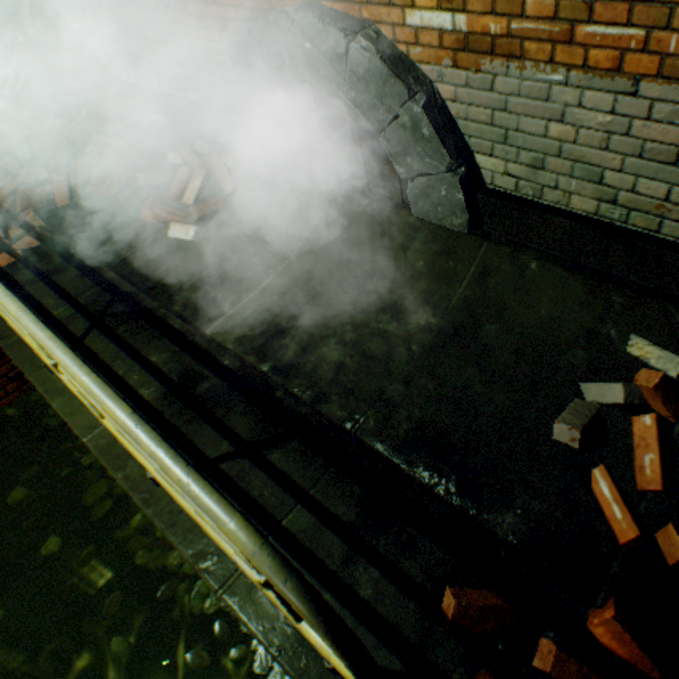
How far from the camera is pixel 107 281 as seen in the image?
13.5ft

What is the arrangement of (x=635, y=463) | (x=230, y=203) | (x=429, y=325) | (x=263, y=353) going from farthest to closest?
1. (x=230, y=203)
2. (x=263, y=353)
3. (x=429, y=325)
4. (x=635, y=463)

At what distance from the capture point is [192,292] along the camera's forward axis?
11.9 feet

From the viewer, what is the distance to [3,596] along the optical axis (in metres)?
6.21

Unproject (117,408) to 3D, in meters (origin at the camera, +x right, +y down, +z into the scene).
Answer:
(-0.54, 0.16, 1.37)

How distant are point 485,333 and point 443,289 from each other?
1.27ft

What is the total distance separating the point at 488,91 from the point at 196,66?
283cm

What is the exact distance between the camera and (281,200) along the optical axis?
3.83 meters

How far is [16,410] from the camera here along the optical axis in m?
5.12

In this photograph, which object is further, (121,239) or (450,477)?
(121,239)

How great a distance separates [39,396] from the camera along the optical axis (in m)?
5.19

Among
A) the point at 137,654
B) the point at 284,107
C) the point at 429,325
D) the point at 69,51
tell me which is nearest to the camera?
the point at 429,325

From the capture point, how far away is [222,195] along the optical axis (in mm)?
4172

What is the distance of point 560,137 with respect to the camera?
2298 mm

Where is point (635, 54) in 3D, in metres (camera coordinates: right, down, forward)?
(1.21, -1.16, 1.82)

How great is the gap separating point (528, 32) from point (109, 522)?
6819mm

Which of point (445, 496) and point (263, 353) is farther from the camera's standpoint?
point (263, 353)

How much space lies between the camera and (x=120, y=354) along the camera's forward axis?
352 cm

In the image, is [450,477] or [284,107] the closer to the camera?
[450,477]

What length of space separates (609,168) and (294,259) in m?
2.09

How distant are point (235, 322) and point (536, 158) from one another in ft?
6.73

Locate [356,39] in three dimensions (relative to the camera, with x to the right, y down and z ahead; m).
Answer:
(0.09, -1.64, 2.61)

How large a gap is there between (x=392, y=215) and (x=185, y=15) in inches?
93.3
